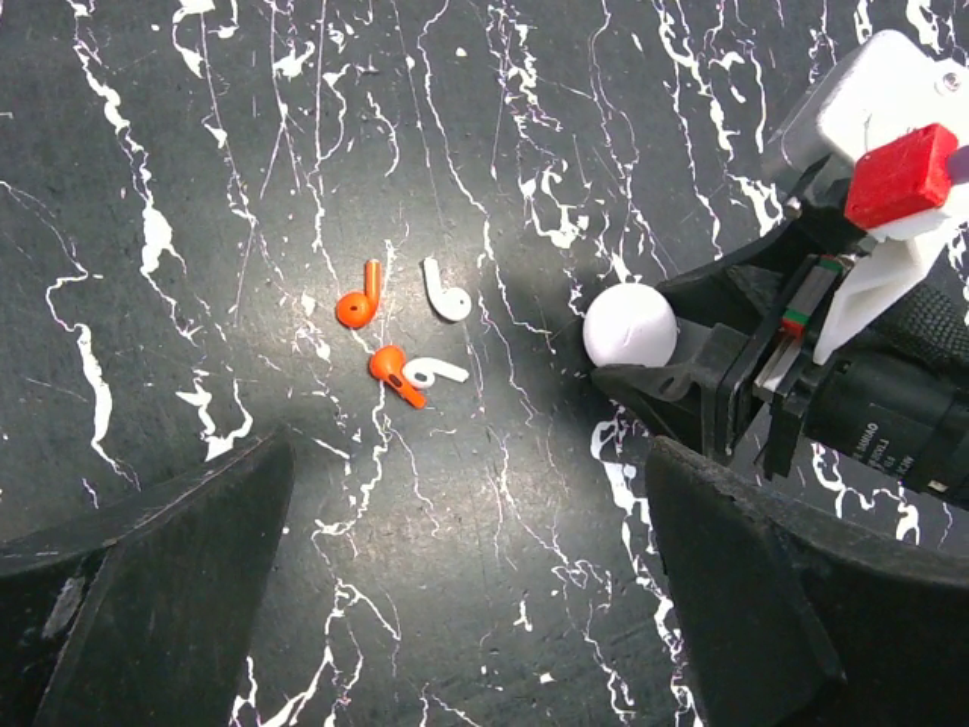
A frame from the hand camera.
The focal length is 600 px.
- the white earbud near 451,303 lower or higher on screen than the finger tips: higher
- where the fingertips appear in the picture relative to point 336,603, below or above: above
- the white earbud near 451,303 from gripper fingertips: 143 millimetres
